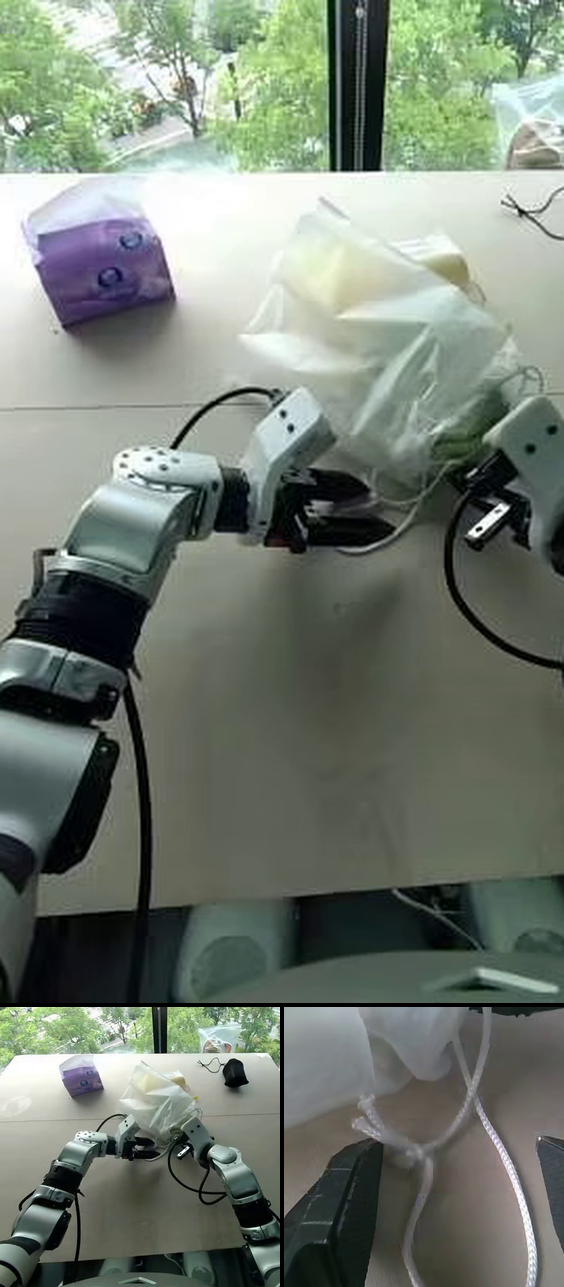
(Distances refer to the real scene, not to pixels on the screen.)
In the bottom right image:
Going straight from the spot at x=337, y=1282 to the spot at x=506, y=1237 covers 0.06 m.
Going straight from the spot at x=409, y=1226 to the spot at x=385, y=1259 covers 0.01 m.
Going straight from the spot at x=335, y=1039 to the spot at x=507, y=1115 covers 0.07 m.
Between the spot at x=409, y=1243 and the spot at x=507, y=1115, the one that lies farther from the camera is the spot at x=507, y=1115.
